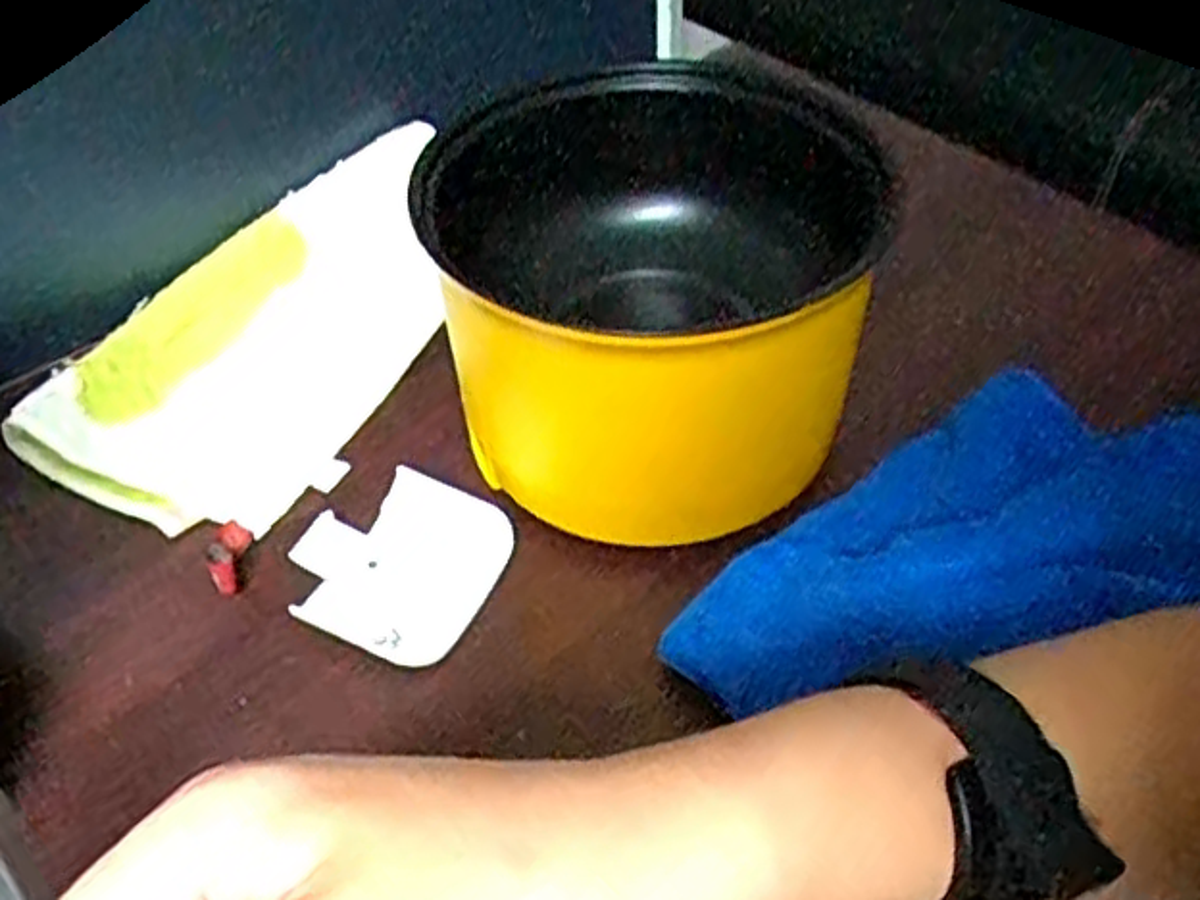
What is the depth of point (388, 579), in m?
0.423
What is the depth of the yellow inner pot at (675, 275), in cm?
45.3
